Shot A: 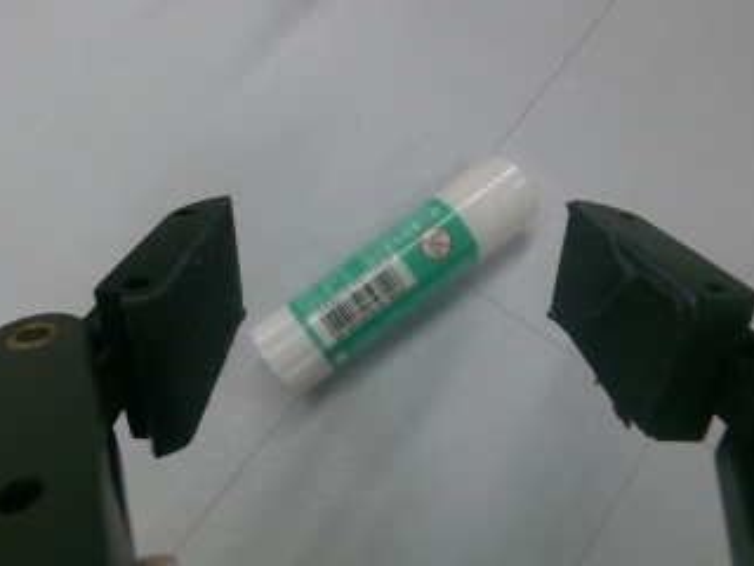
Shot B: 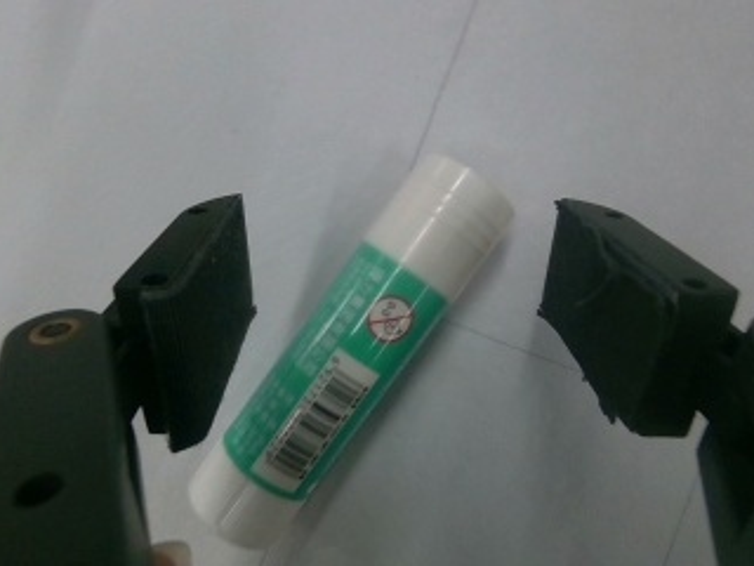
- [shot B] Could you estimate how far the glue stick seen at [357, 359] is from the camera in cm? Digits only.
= 11
